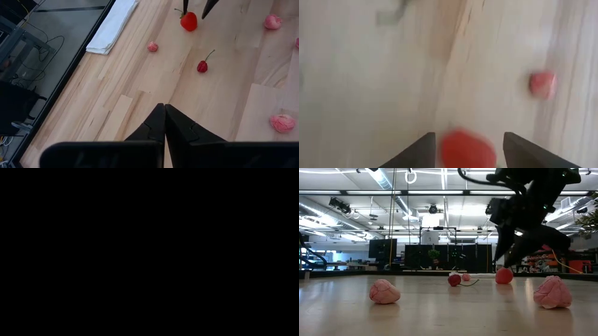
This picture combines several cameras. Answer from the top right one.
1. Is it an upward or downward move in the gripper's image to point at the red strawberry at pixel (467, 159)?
down
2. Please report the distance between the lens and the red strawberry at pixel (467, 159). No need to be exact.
roughly 5 inches
